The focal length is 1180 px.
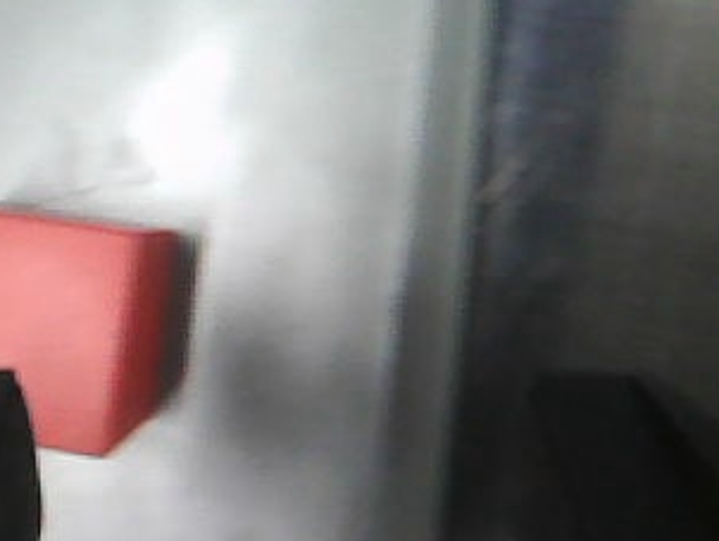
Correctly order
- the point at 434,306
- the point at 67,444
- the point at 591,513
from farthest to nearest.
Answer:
1. the point at 434,306
2. the point at 67,444
3. the point at 591,513

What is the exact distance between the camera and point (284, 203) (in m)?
0.22

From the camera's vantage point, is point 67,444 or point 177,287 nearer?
point 67,444

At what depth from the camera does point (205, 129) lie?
0.710 feet

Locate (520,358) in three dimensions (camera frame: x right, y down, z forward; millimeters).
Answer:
(29, 16, 220)

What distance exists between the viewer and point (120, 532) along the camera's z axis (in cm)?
22.1

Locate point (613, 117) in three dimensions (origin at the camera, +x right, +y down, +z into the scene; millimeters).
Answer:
(46, -28, 218)

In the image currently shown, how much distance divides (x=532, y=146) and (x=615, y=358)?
0.04m

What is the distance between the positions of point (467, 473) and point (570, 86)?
7.2 cm

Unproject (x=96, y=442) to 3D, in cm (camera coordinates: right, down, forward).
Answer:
(-4.1, 2.6, 18.3)

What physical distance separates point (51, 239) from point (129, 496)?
0.06 meters

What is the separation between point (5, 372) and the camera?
0.362ft

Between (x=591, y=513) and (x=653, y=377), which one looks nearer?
(x=591, y=513)

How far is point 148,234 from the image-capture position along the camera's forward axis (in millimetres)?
191

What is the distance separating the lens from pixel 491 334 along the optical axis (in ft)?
0.72

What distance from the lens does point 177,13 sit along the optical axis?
0.708 ft

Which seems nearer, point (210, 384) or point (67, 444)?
point (67, 444)

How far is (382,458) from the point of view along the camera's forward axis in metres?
0.22

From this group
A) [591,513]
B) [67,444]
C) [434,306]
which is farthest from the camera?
[434,306]

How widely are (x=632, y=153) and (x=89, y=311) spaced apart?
101mm

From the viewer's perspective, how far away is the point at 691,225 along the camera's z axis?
0.22 m

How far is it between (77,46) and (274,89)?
39 mm
